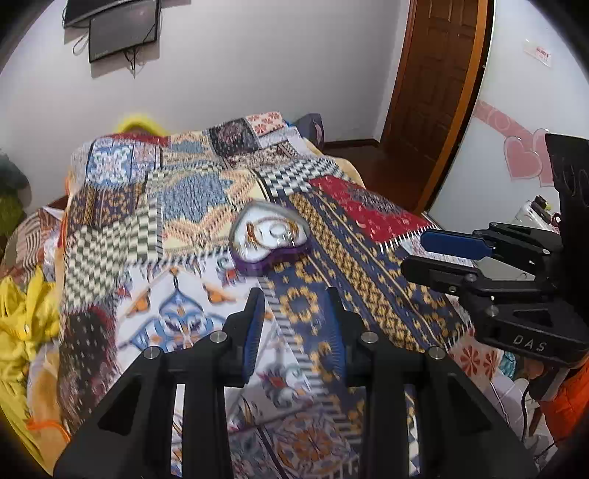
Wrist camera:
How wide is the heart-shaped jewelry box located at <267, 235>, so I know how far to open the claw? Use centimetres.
About 10.0 cm
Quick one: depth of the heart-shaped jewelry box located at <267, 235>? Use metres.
About 0.279 m
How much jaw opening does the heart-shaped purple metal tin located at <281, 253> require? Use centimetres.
About 10.0 cm
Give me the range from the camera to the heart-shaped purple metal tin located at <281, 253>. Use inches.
About 10.3 in
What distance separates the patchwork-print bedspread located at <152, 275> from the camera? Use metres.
About 0.226 m
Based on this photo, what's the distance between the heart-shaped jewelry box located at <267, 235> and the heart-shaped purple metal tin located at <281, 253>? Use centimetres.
About 3.3 cm
